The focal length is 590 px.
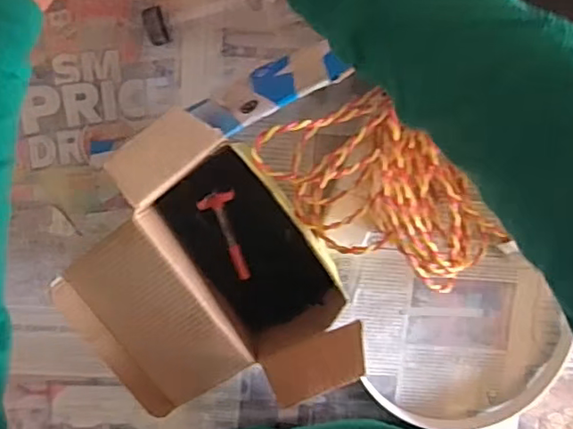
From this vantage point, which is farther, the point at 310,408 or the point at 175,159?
the point at 310,408

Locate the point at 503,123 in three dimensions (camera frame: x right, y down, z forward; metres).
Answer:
(0.088, -0.037, 0.238)

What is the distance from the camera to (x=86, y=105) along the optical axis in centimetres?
50.9

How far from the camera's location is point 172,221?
0.481 metres

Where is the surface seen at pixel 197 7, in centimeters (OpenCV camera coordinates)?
(-7.5, -17.5, 49.6)

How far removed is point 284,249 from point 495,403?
0.252m

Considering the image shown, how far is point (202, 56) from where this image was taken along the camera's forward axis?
505 millimetres

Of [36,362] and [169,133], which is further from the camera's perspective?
[36,362]

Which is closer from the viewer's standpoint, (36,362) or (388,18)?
(388,18)

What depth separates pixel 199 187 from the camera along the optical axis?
0.483 metres

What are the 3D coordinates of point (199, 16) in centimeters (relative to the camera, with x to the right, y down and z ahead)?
(-7.4, -16.7, 49.7)

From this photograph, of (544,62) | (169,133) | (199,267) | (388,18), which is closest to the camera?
(544,62)

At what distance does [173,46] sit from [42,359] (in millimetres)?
304

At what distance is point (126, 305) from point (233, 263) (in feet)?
0.303

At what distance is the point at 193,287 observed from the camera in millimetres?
440

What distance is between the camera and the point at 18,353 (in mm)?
534

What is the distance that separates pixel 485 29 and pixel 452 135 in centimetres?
4.6

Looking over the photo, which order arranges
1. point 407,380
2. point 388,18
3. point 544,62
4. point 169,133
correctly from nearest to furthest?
point 544,62
point 388,18
point 169,133
point 407,380

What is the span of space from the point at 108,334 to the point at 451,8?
346 mm

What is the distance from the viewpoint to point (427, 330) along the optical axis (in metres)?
0.539

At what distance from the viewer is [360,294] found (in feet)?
1.748

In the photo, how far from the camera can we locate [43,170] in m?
0.517

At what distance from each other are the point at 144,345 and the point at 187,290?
0.204 feet
